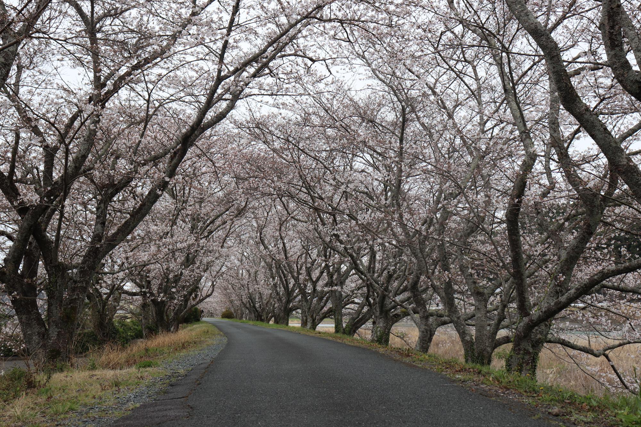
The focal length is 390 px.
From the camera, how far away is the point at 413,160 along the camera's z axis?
1030 centimetres

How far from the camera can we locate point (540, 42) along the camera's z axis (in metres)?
4.68

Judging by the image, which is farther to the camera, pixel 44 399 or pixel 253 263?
pixel 253 263

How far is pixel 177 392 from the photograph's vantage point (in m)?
5.73

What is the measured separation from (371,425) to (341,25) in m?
7.20

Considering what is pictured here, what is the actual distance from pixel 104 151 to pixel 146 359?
17.6 feet

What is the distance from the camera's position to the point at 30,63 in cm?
827

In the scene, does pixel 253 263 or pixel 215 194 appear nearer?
pixel 215 194

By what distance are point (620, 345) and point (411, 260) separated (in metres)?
5.96

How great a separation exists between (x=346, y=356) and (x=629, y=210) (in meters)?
7.05

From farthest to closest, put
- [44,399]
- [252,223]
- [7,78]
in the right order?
[252,223], [7,78], [44,399]

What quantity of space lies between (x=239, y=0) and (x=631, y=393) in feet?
28.5

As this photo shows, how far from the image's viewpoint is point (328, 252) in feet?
65.8

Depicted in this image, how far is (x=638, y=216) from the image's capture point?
23.3 feet

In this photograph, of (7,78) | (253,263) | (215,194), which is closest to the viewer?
(7,78)

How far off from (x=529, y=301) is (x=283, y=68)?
23.9 ft

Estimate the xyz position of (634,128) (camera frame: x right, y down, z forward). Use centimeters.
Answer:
(497, -135, 614)

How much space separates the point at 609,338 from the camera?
9.48 metres

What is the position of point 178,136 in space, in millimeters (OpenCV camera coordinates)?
(-4080, -2199, 11117)

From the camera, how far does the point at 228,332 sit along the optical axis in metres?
22.7

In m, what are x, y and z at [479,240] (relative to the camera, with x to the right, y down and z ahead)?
(5.56, 0.95, 13.55)

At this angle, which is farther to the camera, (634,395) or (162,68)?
(162,68)

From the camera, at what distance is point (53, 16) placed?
21.3 feet
